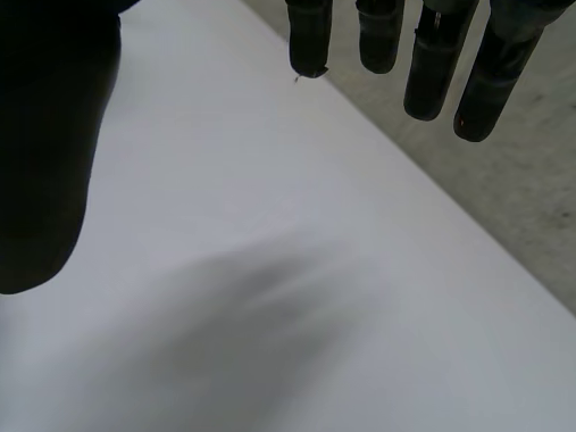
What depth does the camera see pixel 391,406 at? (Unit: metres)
0.317 m.
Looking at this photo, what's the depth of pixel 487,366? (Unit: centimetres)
38.7 cm.
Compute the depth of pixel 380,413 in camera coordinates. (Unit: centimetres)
31.0 cm.
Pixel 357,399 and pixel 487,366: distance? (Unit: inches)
5.9 in.
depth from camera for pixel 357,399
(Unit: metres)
0.309 m.
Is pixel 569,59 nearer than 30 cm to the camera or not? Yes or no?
No.
